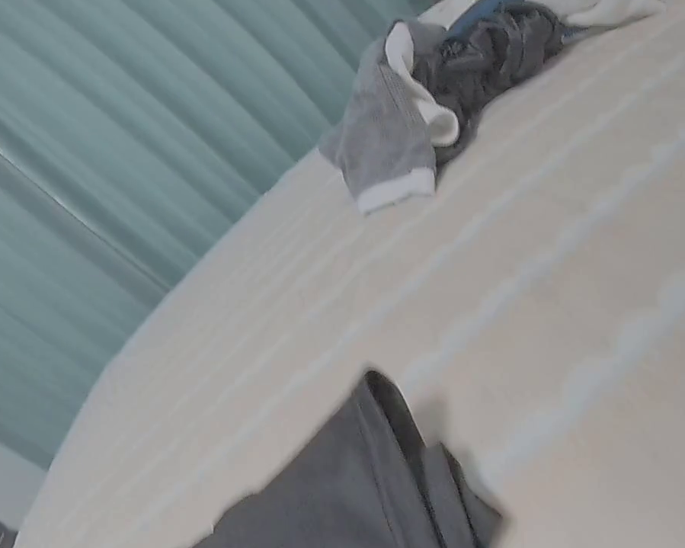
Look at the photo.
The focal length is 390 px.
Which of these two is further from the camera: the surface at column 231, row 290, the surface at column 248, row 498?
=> The surface at column 231, row 290.
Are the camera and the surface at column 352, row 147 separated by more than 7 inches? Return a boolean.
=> True
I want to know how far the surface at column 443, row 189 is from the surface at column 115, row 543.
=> Around 18.5 inches.
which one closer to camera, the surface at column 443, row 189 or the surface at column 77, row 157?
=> The surface at column 443, row 189.
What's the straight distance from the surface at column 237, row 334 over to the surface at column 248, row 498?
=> Around 10.8 inches.
